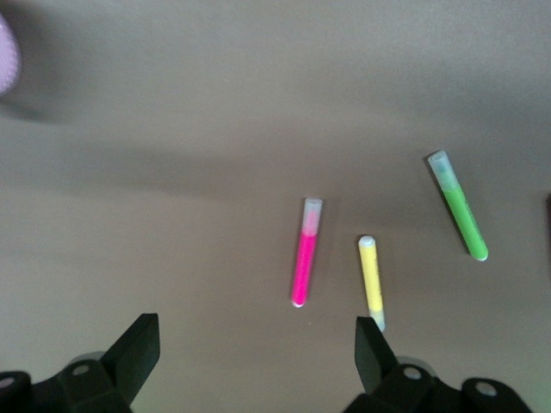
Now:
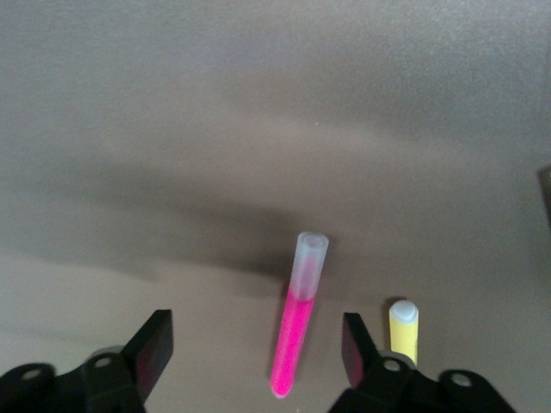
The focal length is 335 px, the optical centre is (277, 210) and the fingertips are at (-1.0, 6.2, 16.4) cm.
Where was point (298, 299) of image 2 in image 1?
[307, 236]
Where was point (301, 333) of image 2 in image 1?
[311, 257]
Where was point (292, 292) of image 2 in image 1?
[304, 232]
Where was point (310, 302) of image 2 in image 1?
[315, 236]
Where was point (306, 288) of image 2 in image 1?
[312, 228]
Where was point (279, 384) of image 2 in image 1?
[297, 298]
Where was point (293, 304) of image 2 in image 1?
[304, 239]
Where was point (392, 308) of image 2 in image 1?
[360, 240]
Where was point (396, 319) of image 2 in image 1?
[362, 246]
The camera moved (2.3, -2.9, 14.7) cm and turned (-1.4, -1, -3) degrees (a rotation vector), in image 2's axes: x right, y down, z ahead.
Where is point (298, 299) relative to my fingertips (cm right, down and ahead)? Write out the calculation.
Match in image 1: (307, 236)
Lens distortion: small
Without the rotation = (307, 236) rotated by (1.4, 1, 3) degrees = (312, 230)
Disparity in y = 230 - 299 = -69 px
Pixels from centre = 230 - 210 = 20 px
Depth = (focal length × move down - pixels from centre × move ahead) / disparity = (335 × (-2.9) - 20 × 14.7) / (-69) = (-971.5 - 294) / (-69) = -1265.5 / (-69) = 18.3 cm
Right of the camera = (x - centre x) × depth / focal length = (298 - 277) × 18.3 / 335 = 1.1 cm
Down from the camera = (y - centre y) × depth / focal length = (299 - 210) × 18.3 / 335 = 4.9 cm
From the fingertips = (right, down, depth) - fingertips = (1.1, 4.9, 18.3) - (-1.0, 6.2, 16.4) = (2.1, -1.3, 1.9) cm
Between the fingers? no
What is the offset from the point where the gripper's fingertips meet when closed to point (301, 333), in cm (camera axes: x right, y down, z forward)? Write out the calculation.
Match in image 1: (311, 257)
Lens distortion: small
Without the rotation = (311, 257) rotated by (1.4, 1, 3) degrees = (315, 251)
Disparity in y = 251 - 333 = -82 px
Pixels from centre = 251 - 210 = 41 px
Depth = (focal length × move down - pixels from centre × move ahead) / disparity = (335 × (-2.9) - 41 × 14.7) / (-82) = (-971.5 - 602.7) / (-82) = -1574.2 / (-82) = 19.2 cm
Right of the camera = (x - centre x) × depth / focal length = (301 - 277) × 19.2 / 335 = 1.4 cm
Down from the camera = (y - centre y) × depth / focal length = (333 - 210) × 19.2 / 335 = 7.0 cm
From the fingertips = (right, down, depth) - fingertips = (1.4, 7.0, 19.2) - (-1.0, 6.2, 16.4) = (2.4, 0.8, 2.8) cm
Between the fingers? no
